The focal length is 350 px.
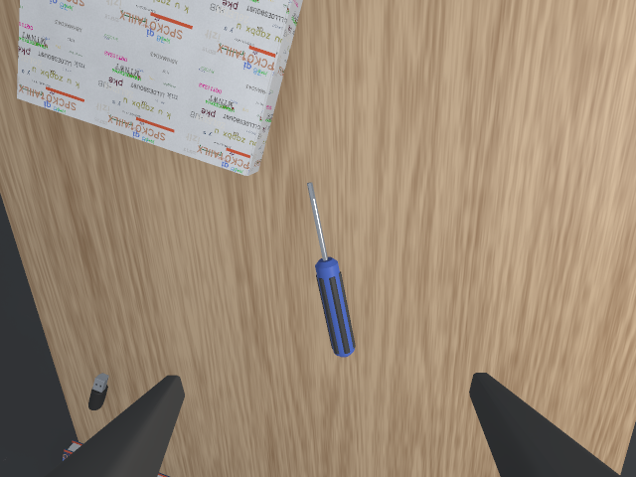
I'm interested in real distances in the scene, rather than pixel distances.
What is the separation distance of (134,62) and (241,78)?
6.0 cm

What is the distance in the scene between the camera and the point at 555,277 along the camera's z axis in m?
0.23

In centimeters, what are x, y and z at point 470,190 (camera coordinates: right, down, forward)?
(9.4, -3.0, 21.7)

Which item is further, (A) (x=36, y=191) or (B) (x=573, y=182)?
(A) (x=36, y=191)

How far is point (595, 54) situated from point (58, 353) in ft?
1.39

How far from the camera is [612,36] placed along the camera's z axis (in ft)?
0.61

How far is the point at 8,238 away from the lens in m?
0.26

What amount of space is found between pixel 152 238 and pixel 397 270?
6.77 inches

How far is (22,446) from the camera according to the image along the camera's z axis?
329 millimetres

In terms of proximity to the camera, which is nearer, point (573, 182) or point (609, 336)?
point (573, 182)

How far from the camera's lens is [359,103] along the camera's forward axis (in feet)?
0.68

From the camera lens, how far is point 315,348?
26.3cm

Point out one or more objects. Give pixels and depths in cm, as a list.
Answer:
- screwdriver [332, 293]: 23.0 cm
- plug [98, 392]: 28.5 cm

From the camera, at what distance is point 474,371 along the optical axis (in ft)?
0.84

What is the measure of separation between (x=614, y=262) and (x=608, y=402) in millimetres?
108

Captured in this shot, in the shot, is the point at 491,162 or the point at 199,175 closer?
the point at 491,162

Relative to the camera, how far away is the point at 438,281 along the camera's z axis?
0.24 m

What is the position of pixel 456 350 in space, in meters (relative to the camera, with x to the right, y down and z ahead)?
(0.099, 0.080, 0.251)
